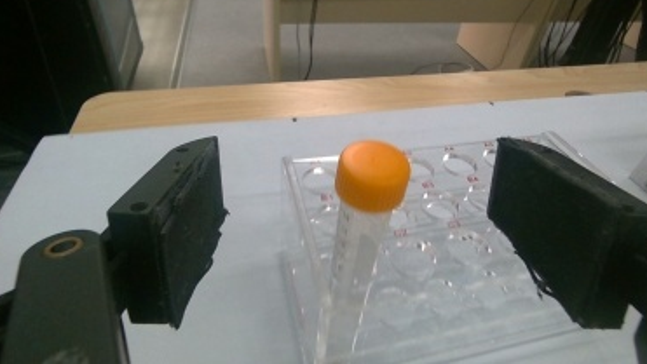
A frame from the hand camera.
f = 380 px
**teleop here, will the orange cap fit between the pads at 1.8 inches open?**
yes

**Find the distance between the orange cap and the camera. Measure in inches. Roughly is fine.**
4 inches

